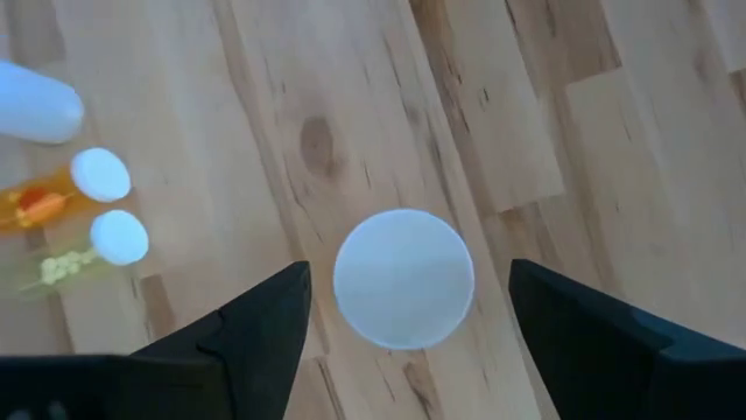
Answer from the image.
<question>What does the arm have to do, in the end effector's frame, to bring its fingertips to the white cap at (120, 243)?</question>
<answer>left 13.6 centimeters, down 2.2 centimeters, forward 6.7 centimeters</answer>
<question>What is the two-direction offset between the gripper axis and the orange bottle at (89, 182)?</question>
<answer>left 14.8 centimeters, up 0.6 centimeters</answer>
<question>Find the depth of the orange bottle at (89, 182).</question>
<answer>17.5 centimeters</answer>
